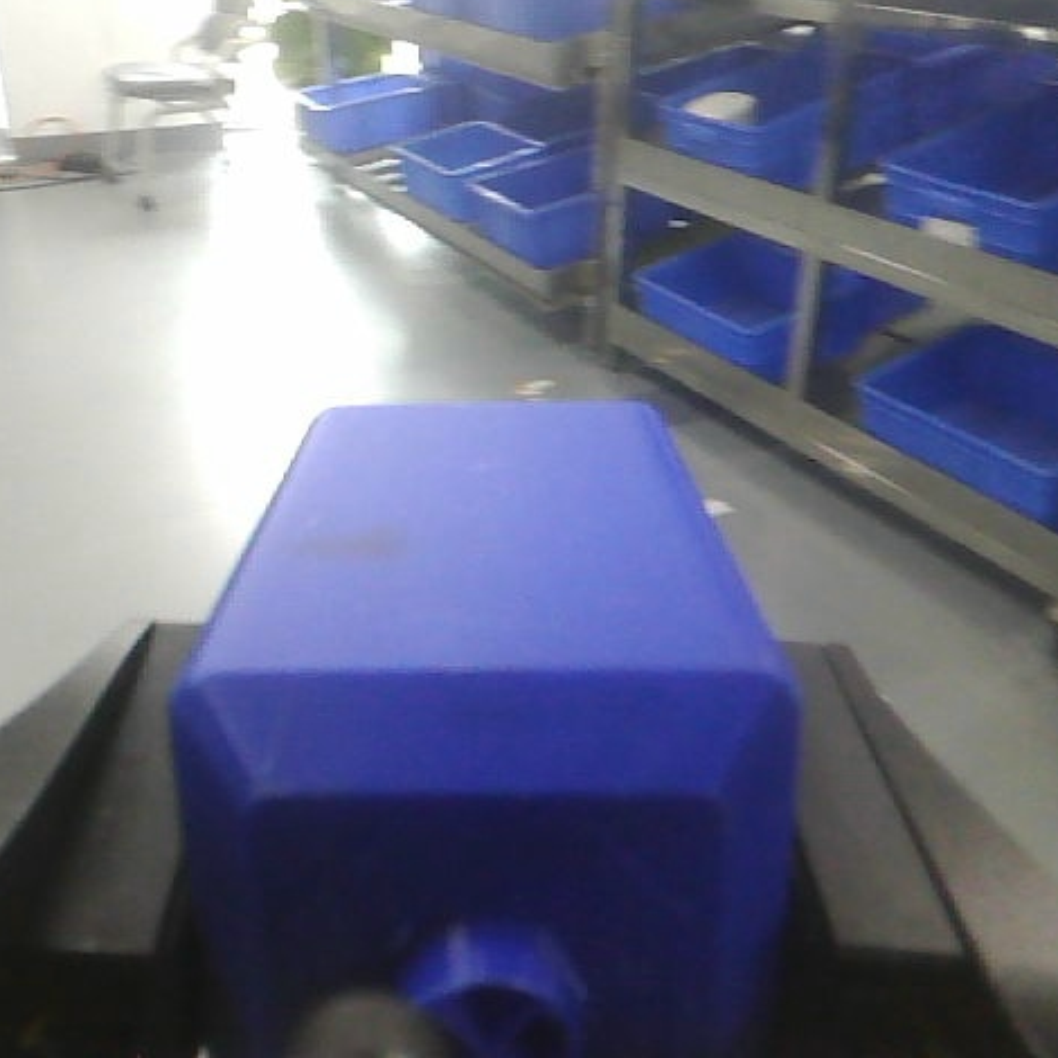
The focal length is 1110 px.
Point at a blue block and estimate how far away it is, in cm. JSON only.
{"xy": [487, 692], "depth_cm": 7.4}
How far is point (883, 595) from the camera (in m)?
1.818
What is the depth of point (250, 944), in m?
0.075
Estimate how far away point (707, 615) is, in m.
0.082
